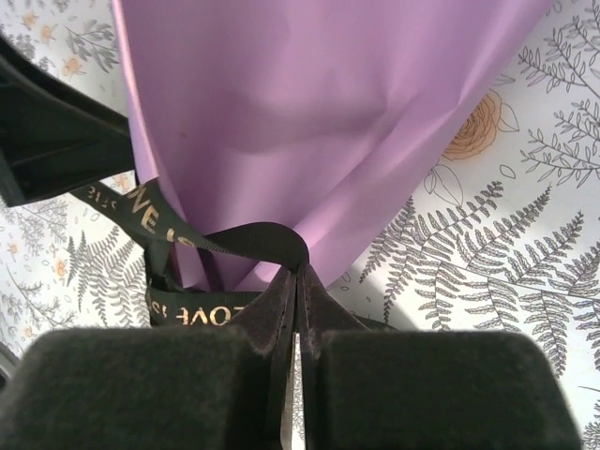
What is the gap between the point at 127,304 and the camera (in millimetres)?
315

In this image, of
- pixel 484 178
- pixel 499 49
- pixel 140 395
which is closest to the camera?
pixel 140 395

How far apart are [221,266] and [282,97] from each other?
9.9cm

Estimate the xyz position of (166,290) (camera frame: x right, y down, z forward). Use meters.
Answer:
(-0.068, 0.033, 0.183)

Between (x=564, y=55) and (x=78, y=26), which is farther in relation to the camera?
(x=78, y=26)

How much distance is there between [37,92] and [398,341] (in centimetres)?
23.1

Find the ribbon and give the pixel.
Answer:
[248,235]

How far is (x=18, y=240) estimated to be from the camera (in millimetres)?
379

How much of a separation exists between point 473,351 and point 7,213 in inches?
18.82

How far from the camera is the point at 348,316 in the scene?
90 millimetres

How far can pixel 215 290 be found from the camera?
191mm

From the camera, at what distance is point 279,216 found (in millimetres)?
220

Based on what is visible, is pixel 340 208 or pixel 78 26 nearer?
pixel 340 208

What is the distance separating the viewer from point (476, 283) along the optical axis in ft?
0.648

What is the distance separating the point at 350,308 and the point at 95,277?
0.240m

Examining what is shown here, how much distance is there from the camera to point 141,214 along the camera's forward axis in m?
0.151

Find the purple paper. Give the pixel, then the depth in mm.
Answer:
[309, 112], 208 mm

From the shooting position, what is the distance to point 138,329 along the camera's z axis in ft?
0.114

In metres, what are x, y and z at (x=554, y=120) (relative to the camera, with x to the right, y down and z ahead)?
(0.122, -0.050, 0.177)
